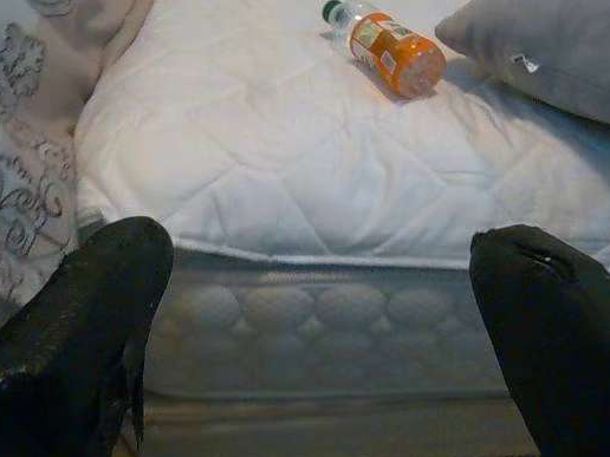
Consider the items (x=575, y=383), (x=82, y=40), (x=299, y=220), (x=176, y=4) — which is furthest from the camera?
(x=176, y=4)

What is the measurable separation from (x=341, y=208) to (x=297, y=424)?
33.7cm

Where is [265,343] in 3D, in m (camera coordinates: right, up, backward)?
(-0.040, -0.116, -0.490)

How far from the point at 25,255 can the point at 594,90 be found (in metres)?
0.456

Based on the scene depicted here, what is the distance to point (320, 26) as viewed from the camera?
60.9 centimetres

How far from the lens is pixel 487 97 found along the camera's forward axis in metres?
0.492

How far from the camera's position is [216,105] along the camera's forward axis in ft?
1.572

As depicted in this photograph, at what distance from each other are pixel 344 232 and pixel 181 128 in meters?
0.184

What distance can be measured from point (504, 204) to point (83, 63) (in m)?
0.463

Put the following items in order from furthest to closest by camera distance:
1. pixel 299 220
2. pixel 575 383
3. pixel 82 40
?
pixel 82 40, pixel 299 220, pixel 575 383

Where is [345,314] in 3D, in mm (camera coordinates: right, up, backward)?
(39, -83, -470)

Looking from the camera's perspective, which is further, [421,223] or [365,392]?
[365,392]

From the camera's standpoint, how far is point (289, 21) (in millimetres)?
620

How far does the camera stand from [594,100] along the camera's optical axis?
0.405 metres

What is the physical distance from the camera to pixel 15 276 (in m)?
0.319

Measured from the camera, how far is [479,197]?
1.424 ft

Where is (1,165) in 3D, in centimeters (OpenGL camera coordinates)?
(-20.2, 4.2, -31.0)

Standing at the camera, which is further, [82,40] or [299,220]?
[82,40]

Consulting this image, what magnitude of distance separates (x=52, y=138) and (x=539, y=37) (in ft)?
1.431

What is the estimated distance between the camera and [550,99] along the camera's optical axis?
0.441 metres

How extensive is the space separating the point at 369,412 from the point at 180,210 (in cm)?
37.5

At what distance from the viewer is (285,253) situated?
16.57 inches

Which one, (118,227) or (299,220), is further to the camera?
(299,220)
